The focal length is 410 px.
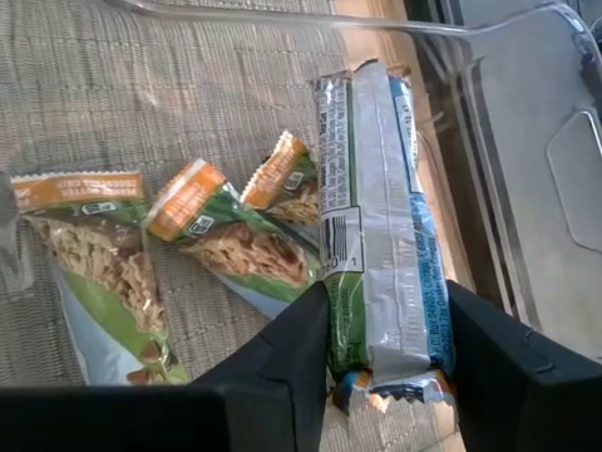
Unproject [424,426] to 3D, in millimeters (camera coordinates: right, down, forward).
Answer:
(70, 112, 221)

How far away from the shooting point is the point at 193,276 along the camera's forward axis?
0.578 ft

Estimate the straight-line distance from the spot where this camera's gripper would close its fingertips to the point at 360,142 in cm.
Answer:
4.2

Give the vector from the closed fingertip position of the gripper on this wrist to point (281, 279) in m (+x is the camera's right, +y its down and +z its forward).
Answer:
(-0.030, 0.004, 0.067)

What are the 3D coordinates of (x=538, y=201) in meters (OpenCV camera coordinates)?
(0.165, -0.017, 0.266)

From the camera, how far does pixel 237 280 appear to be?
0.550 feet

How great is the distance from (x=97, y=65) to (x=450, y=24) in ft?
0.750

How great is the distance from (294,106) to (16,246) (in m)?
0.135

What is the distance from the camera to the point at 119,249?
0.154 meters

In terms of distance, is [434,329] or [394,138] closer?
[434,329]

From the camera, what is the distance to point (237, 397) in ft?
0.135

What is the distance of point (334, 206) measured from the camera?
10.4 cm

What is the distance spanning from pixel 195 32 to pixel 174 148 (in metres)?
0.060

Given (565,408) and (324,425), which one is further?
(324,425)

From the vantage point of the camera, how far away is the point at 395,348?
7.9cm

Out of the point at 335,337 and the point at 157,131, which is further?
the point at 157,131

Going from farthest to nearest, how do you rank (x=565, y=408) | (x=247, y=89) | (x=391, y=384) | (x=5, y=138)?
(x=247, y=89) > (x=5, y=138) > (x=391, y=384) > (x=565, y=408)

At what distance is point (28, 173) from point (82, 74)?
0.046 m

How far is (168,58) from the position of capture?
0.626ft

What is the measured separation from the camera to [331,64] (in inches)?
9.22

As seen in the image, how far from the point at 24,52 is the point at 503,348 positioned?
0.629ft

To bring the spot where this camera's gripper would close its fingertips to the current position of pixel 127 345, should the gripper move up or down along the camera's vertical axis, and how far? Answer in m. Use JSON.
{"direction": "down", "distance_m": 0.022}

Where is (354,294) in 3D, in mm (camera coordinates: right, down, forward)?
(12, 15, 88)

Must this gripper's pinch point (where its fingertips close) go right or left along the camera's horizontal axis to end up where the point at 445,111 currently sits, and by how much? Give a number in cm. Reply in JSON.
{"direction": "right", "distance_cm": 7.6}

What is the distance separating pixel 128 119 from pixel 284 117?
0.240 feet

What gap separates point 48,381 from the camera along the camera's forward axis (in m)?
0.148

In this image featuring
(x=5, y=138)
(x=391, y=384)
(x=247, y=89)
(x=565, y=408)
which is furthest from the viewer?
(x=247, y=89)
